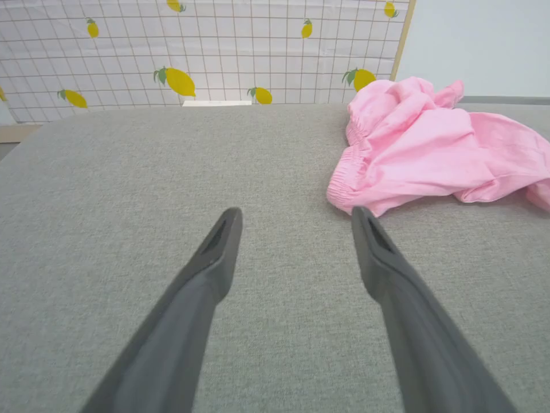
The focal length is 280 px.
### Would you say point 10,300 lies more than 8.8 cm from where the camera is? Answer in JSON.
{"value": true}

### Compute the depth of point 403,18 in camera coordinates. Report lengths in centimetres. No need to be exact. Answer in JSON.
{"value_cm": 77}

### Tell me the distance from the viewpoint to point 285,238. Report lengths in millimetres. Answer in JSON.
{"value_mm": 233}

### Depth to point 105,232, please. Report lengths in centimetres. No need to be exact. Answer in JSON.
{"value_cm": 24}

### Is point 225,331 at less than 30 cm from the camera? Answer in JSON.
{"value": true}

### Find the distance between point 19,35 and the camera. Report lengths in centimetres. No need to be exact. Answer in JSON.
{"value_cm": 74}

